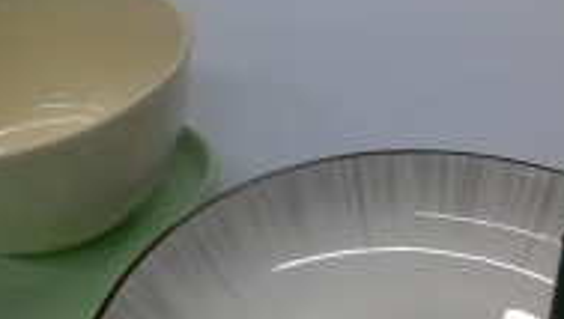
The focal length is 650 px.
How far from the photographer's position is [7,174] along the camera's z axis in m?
0.172

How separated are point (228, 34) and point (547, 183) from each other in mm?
193

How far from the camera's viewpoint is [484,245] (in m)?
0.212

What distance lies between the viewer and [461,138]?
10.90 inches

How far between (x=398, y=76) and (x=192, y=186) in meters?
0.120

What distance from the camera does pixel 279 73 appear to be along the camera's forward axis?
0.320 meters

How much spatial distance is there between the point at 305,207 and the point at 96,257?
0.247 ft

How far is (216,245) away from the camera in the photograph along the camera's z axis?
19.9cm

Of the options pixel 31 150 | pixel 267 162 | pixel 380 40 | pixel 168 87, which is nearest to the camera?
pixel 31 150

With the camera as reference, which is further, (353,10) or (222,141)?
(353,10)

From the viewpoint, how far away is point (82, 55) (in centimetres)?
26.7

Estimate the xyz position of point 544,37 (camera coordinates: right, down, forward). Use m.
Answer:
(0.126, -0.059, 0.341)

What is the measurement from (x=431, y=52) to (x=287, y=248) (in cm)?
16.2

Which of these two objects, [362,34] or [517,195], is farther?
[362,34]

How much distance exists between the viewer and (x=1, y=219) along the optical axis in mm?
188

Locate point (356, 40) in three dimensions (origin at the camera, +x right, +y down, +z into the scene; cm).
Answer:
(3.6, -6.0, 34.4)

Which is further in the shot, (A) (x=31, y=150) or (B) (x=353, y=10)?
(B) (x=353, y=10)

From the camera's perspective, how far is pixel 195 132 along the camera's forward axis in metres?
0.261

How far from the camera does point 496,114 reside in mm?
290

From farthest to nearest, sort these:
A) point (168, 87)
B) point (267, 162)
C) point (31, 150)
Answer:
1. point (267, 162)
2. point (168, 87)
3. point (31, 150)

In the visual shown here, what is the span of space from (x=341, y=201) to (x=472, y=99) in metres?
0.110

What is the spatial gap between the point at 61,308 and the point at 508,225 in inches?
5.71

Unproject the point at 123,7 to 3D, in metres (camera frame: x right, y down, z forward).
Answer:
(-0.062, -0.060, 0.252)
